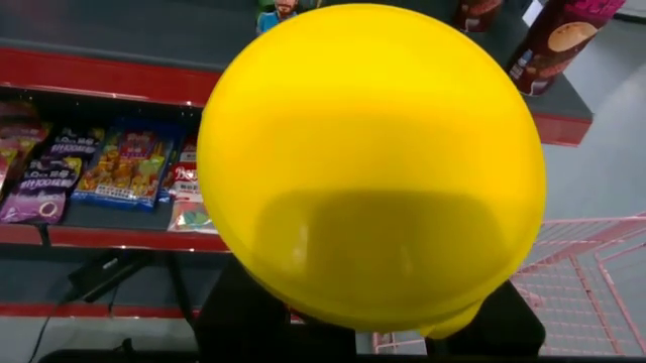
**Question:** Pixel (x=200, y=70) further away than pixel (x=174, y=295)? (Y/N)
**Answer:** N

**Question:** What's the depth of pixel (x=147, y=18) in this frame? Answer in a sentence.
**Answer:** The depth is 429 mm.

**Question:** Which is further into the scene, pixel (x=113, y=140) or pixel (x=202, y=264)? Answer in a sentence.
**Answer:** Pixel (x=202, y=264), it's more distant.

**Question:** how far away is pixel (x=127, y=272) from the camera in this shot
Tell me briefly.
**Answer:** Somewhere near 1009 mm.

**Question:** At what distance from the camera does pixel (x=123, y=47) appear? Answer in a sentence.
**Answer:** The camera is 379 mm from pixel (x=123, y=47).

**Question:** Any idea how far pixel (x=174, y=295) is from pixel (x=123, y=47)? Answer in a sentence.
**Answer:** They're about 835 mm apart.

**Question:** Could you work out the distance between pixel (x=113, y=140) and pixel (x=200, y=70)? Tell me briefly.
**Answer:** About 520 mm.

